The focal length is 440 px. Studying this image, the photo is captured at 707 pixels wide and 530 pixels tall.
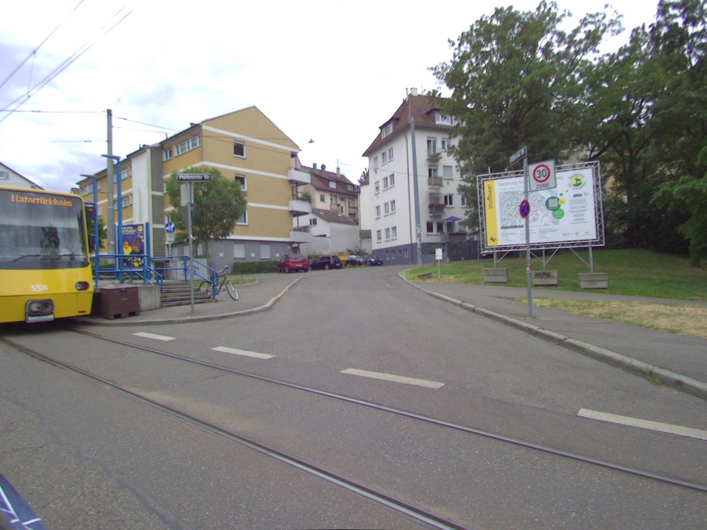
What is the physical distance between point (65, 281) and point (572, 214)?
62.3 ft

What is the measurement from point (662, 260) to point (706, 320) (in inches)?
780

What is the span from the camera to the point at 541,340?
7967 mm

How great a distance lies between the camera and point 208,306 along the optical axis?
1342 cm

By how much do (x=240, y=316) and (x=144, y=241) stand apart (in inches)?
308

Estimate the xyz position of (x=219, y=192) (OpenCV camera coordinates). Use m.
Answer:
(-6.93, -3.64, 22.74)

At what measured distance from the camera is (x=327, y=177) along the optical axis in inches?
3080

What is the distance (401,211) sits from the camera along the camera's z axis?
47.7m

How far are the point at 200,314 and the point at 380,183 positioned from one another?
42307mm

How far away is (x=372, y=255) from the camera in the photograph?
179ft

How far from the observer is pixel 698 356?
6106mm

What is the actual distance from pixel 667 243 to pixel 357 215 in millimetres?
42105

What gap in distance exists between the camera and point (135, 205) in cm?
3791

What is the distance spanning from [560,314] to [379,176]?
43.3 metres

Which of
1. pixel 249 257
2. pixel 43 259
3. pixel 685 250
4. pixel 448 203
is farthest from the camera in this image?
pixel 448 203

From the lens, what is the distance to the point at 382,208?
170ft

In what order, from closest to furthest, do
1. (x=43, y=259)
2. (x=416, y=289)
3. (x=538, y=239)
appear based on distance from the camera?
(x=43, y=259) < (x=416, y=289) < (x=538, y=239)

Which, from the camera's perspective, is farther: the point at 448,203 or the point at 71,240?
the point at 448,203

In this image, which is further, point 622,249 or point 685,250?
point 622,249

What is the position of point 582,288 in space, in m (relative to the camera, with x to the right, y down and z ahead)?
(9.72, 0.97, 18.95)

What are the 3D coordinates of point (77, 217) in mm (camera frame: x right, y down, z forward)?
(-7266, -1231, 11463)

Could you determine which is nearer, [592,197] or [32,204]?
[32,204]

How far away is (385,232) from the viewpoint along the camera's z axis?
51.8m
